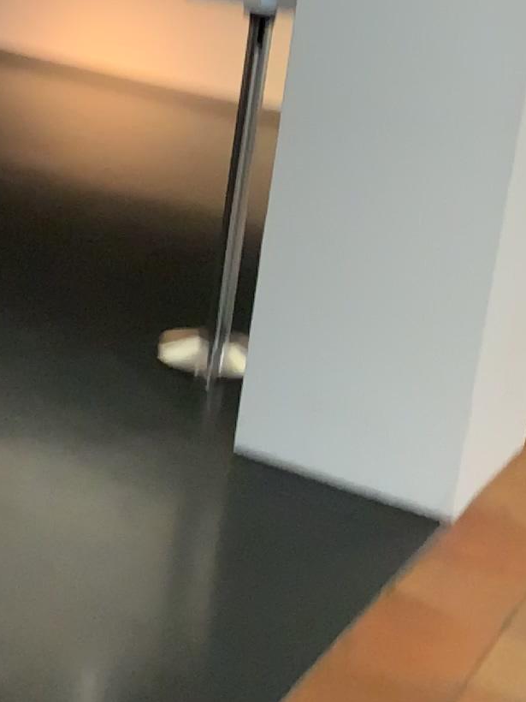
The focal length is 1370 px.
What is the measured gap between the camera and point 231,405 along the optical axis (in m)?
3.55

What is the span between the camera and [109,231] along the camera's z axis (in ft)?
15.8

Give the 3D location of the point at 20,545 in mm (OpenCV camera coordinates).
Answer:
(-466, 372, 2757)

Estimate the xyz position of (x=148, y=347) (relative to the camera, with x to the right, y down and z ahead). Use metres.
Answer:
(-0.32, -0.01, 3.88)

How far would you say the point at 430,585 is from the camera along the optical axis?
2.79m

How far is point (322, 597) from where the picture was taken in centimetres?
270

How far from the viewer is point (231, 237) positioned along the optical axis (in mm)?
3941

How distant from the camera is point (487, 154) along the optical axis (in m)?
2.97

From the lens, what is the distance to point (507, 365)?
130 inches

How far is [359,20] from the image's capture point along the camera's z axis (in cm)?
303

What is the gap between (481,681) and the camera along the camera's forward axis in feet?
8.15
